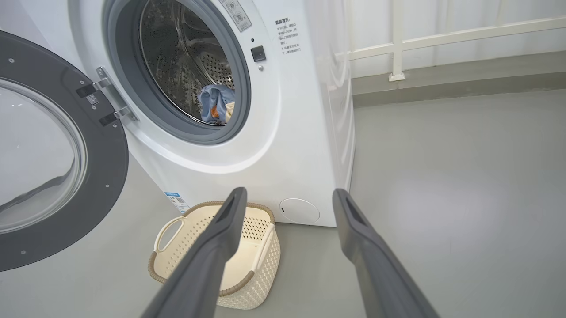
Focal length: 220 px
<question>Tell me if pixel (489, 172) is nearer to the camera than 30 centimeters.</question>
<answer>No.</answer>
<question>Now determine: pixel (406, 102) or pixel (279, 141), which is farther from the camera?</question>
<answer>Pixel (406, 102) is deeper.</answer>
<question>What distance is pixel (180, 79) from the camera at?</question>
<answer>Roughly 64.0 centimeters from the viewpoint.</answer>
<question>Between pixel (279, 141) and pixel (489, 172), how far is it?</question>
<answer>My estimate is 58.1 centimeters.</answer>
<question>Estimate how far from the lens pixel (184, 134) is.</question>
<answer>That's 50.9 centimeters.</answer>
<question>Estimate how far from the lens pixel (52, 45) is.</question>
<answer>About 41.0 centimeters from the camera.</answer>
